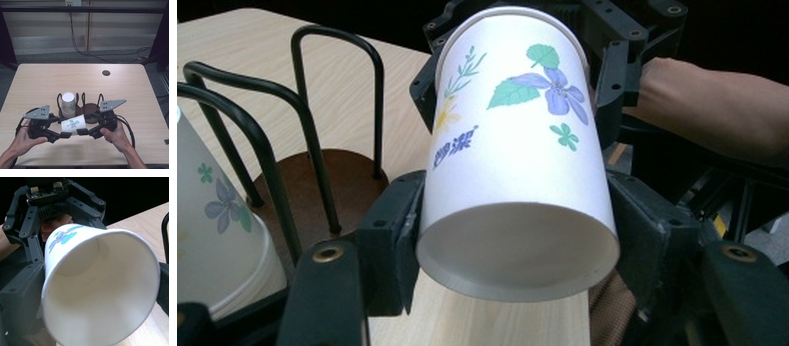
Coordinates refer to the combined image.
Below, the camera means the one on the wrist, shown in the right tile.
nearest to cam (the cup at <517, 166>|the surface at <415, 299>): the cup at <517, 166>
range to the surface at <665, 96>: 0.287 m
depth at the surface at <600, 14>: 0.140 m
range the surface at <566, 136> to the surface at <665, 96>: 0.270 m
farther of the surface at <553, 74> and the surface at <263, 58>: the surface at <263, 58>
